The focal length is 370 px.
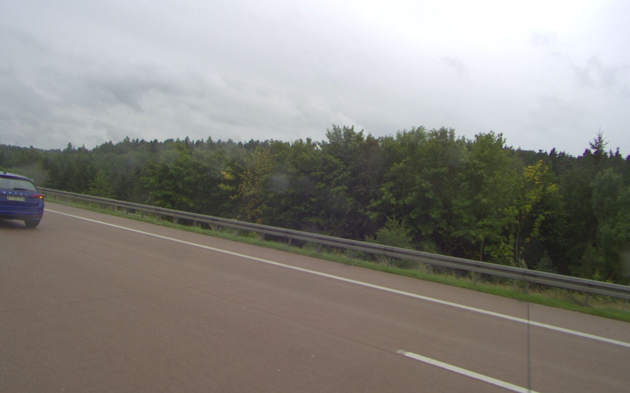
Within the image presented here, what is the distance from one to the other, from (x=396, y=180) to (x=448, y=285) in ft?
101

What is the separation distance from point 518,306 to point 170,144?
201 ft

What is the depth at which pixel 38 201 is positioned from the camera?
8.91 meters

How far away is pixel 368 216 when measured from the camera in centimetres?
4308

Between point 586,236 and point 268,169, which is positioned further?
point 268,169

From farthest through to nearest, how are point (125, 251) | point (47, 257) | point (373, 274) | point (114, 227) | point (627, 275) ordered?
point (627, 275)
point (114, 227)
point (373, 274)
point (125, 251)
point (47, 257)

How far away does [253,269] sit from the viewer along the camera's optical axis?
28.0 feet

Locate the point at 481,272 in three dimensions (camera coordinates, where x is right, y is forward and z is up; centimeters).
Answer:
(481, 1065, -212)

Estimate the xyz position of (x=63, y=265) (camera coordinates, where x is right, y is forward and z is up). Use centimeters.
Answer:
(-446, 635, -118)

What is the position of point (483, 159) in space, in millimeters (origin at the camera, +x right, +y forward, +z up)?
(17115, 37865, 3671)

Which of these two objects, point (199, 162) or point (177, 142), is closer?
point (199, 162)

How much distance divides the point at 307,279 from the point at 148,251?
161 inches

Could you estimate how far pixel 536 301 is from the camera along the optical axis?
31.2 ft

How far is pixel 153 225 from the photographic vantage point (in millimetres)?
16672

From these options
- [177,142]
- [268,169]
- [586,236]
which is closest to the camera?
[586,236]

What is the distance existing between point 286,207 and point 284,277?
43.4 metres

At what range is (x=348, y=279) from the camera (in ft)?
29.6

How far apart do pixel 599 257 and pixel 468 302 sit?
30.5 meters

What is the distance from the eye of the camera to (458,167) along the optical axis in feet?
121

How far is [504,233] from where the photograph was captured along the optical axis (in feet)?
136

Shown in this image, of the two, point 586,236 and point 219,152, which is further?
point 219,152

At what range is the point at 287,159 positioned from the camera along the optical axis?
55.6 meters

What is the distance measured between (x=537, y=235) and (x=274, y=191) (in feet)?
99.3
